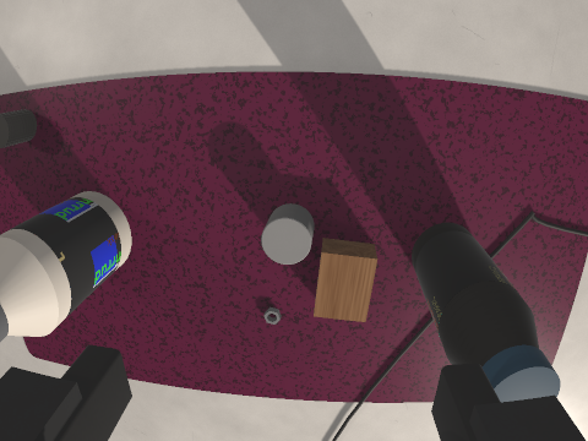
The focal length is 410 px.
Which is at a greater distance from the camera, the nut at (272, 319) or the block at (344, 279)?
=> The nut.
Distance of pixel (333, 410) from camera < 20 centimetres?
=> No.
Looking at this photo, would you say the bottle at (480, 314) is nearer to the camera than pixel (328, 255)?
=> Yes.
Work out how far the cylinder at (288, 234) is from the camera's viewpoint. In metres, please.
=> 0.217 metres.
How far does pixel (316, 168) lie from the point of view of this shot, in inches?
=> 9.1 inches.
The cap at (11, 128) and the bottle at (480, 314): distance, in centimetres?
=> 28.3 centimetres.
